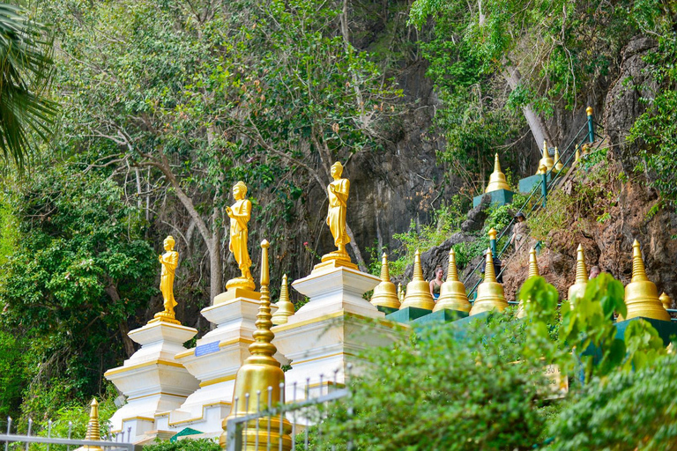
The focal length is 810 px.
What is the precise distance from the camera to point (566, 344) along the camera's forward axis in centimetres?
522

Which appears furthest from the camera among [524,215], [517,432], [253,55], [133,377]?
[253,55]

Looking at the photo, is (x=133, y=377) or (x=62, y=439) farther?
(x=133, y=377)

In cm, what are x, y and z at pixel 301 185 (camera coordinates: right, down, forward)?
(-97, -106, 2125)

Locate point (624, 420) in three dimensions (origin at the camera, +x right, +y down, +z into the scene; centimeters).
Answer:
(135, 92, 380)

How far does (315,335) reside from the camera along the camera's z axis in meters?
8.73

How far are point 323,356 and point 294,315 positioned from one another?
74cm

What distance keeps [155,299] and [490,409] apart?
62.5ft

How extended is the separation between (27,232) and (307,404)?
699 inches

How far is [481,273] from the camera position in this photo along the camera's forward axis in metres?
15.9

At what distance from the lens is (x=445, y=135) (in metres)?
20.5

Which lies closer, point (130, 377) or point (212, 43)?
point (130, 377)

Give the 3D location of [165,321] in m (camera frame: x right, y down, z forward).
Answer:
(-2.57, 1.42, 11.96)

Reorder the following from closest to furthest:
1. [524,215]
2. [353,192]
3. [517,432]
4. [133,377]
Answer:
[517,432] < [133,377] < [524,215] < [353,192]

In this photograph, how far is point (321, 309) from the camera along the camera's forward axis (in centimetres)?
888

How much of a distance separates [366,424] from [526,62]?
14.3m

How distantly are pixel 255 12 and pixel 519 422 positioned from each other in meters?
16.5

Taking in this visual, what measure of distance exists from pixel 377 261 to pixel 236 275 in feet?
12.3

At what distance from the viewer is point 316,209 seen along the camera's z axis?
2219 cm

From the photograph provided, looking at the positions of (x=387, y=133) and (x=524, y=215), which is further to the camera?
(x=387, y=133)

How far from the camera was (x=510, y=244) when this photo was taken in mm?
16141

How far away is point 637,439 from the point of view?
3.98m

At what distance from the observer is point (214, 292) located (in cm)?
1859
